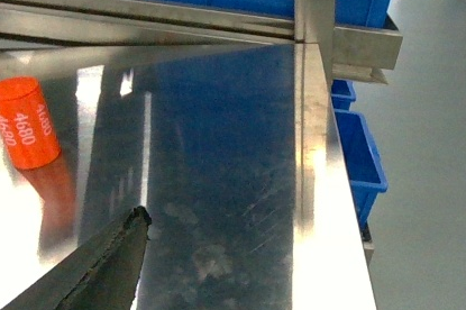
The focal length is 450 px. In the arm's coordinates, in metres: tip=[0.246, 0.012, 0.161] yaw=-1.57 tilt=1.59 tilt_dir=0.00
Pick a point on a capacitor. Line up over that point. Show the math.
Capacitor: pixel (23, 121)
Going straight down, the gripper lands: below the image
Gap right in the image ≈ -0.267 m
Gap up in the image ≈ 0.294 m
Image right, in the arm's axes = (cos(yaw), sin(yaw)) = (cos(-1.57), sin(-1.57)) = (0.001, -1.000)
Image up, in the arm's axes = (-sin(yaw), cos(yaw)) = (1.000, 0.001)
Move = gap right × image right + gap up × image up = -0.267 × (0.001, -1.000) + 0.294 × (1.000, 0.001) = (0.294, 0.267) m
New position = tip + move = (0.246, 0.012) + (0.294, 0.267) = (0.540, 0.279) m
Length of the move = √(0.294² + 0.267²) = 0.397 m
Lined up already (within 0.02 m)? 0.397 ≥ 0.02, so no
